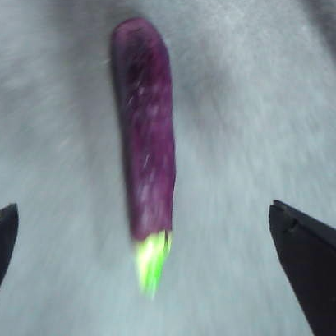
Is the gripper pointing at the eggplant located at (147, 147) tightly enough, meaning within 1 centimetre? Answer yes or no. No
Would moving the gripper 5.7 centimetres in its pointing direction leave it still before the eggplant located at (147, 147)? Answer yes or no. Yes
